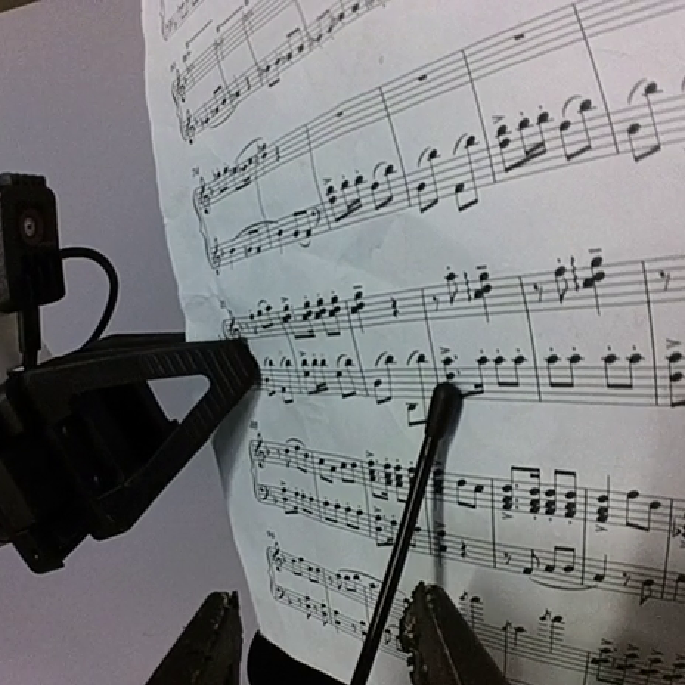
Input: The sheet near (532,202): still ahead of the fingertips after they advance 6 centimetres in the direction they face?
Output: no
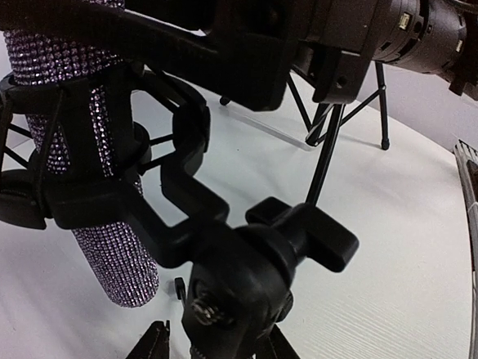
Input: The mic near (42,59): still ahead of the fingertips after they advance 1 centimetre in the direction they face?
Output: yes
